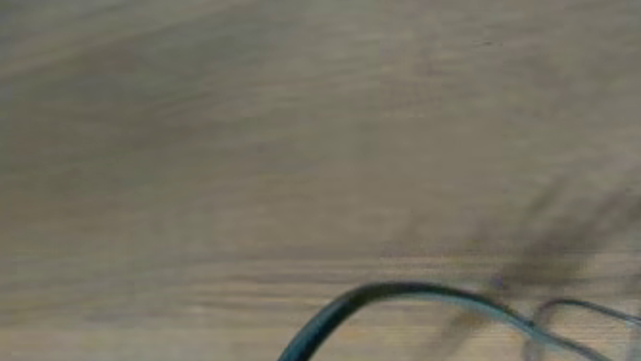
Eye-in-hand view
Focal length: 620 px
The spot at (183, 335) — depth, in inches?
20.1 in

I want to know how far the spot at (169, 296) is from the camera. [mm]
524 mm

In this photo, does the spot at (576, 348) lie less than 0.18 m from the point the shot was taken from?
No

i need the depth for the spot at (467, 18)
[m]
0.481 m

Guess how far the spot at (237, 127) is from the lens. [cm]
53.7 cm

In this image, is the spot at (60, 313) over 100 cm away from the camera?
No

